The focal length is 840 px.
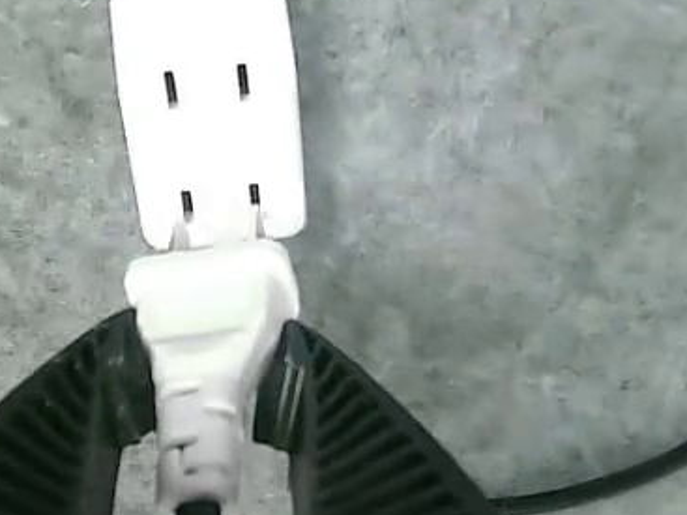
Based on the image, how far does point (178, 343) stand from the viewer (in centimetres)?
11.8

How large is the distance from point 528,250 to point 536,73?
0.038 meters

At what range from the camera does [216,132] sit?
0.464 feet

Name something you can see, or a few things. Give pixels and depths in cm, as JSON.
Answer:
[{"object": "white outlet block", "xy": [206, 83], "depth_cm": 13.8}, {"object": "white two-prong plug", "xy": [210, 293], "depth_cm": 12.1}]

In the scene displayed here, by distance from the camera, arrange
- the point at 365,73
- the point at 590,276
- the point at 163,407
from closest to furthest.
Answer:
the point at 163,407
the point at 365,73
the point at 590,276

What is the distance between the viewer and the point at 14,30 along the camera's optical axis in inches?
5.85

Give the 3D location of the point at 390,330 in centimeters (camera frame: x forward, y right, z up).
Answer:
(18.9, 1.0, -1.6)

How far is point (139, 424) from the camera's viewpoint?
114mm

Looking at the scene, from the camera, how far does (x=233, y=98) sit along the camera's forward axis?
0.457 feet

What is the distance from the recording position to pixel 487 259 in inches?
7.19

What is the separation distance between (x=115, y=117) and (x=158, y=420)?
6.8 cm

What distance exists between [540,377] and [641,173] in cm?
5.2

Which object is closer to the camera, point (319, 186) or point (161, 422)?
point (161, 422)

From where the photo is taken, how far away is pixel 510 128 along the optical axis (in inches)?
6.65

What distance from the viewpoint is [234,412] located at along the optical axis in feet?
0.383

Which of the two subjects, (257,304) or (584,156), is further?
(584,156)

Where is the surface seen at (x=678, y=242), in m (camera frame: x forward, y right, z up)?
(0.186, 0.070, 0.003)

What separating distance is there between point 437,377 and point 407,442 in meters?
0.094
